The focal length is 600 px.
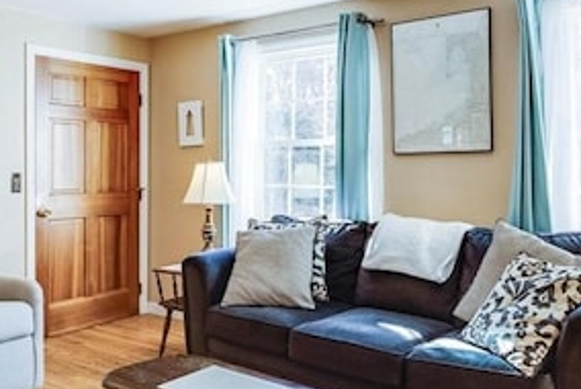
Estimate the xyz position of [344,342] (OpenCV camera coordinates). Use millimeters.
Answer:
(227, 630, 2577)

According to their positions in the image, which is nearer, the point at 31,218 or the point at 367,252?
the point at 367,252

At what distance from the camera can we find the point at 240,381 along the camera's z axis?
84.6 inches

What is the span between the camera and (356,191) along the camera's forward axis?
3.63 meters

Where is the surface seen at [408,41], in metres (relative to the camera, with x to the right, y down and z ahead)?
(0.69, -0.90, 3.51)

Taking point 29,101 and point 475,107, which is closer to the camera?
point 475,107

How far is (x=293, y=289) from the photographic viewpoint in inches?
123

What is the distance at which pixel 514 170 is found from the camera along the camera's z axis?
310 cm

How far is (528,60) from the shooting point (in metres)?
3.03

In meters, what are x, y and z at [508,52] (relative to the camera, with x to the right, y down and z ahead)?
(1.15, -0.76, 3.19)

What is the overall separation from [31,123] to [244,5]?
1640 millimetres

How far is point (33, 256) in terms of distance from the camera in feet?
13.1

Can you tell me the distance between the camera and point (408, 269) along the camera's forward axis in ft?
9.93

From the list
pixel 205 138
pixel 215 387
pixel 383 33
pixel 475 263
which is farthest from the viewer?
pixel 205 138

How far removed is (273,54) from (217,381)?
2.62 m

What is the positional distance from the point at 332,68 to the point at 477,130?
1117 mm

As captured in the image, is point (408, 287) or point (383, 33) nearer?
point (408, 287)

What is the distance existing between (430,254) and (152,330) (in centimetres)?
224

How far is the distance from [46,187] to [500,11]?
3093mm

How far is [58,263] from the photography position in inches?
165

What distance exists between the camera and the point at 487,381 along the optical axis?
7.24ft

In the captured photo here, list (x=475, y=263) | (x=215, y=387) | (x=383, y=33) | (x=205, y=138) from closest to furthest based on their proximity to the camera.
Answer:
(x=215, y=387)
(x=475, y=263)
(x=383, y=33)
(x=205, y=138)

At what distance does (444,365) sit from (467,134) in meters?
1.46
